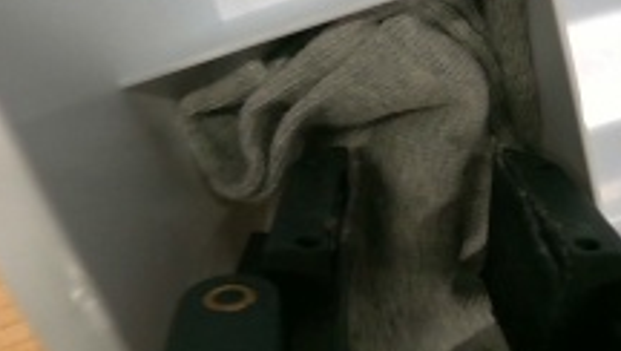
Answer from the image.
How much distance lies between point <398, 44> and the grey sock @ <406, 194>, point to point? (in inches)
1.1 in
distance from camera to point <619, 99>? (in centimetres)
18.2 cm
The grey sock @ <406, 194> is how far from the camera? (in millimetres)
115 mm
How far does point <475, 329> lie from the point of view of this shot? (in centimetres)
12.3 cm
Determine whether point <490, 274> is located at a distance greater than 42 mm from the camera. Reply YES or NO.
YES
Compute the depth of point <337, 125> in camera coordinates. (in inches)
4.7 in
